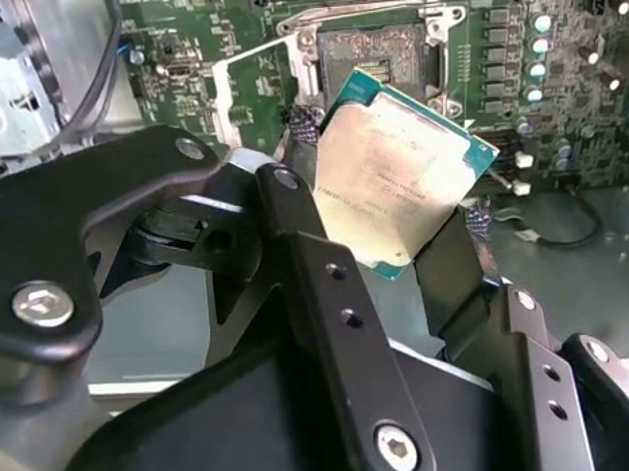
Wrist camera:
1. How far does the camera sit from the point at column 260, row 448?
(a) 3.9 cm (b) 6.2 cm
(b) 6.2 cm
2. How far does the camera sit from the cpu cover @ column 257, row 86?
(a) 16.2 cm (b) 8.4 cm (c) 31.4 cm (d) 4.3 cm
(c) 31.4 cm
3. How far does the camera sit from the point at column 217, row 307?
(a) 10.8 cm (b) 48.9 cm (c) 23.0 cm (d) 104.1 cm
(a) 10.8 cm
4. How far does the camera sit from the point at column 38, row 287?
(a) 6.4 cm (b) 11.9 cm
(a) 6.4 cm
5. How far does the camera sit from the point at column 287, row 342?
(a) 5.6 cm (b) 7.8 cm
(b) 7.8 cm
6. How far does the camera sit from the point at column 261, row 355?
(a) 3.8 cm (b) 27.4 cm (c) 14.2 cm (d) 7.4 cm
(d) 7.4 cm
